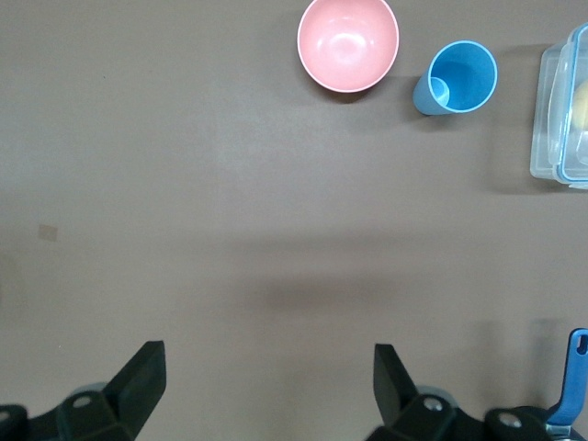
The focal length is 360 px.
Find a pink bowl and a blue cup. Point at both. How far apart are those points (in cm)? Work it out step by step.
Pink bowl: pixel (347, 37), depth ≈ 50.4 cm
Blue cup: pixel (457, 83), depth ≈ 49.7 cm
Difference in the image plane ≈ 16.9 cm
Depth difference = 50.4 - 49.7 = 0.7 cm
Straight-line distance = √(difference in the image plane² + depth difference²) = √(16.9² + 0.7²) = 16.9 cm
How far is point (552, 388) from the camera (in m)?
0.582
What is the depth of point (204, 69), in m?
0.529
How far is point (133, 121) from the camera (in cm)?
54.1
